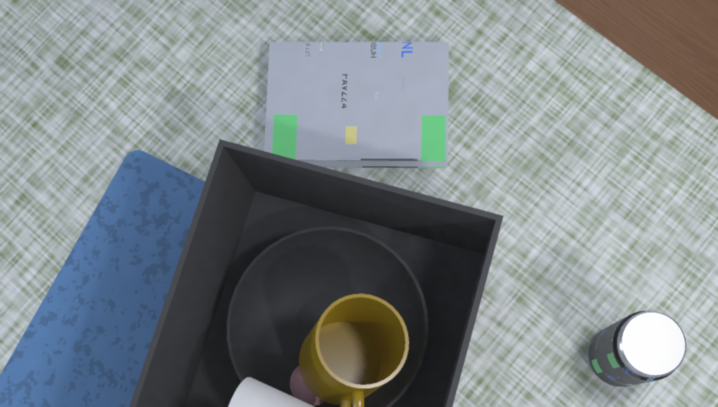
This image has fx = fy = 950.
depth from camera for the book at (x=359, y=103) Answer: I'd estimate 99.5 centimeters.
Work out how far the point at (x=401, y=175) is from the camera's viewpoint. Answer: Looks like 100.4 centimeters.
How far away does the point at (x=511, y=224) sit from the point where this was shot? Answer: Roughly 98.4 centimeters.
